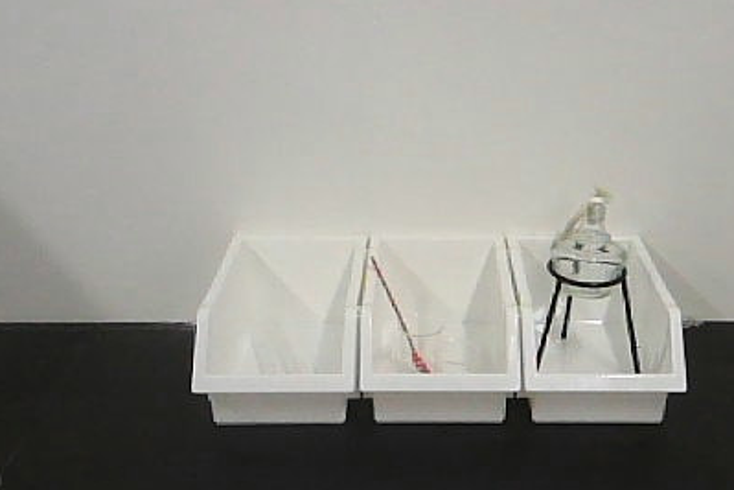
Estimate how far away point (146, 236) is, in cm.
104.4
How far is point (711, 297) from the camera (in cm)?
107.8
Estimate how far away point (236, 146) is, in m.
0.997
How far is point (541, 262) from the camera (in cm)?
104.0
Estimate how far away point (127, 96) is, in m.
0.985
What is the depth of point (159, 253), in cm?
105.2
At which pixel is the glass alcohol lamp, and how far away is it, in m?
(585, 255), 0.930 m
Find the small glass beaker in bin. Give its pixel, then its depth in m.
(425, 345), 0.998 m
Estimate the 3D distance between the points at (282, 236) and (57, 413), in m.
0.303
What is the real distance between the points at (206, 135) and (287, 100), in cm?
9.9
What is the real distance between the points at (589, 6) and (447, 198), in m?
0.255
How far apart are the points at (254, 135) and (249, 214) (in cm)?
9.4
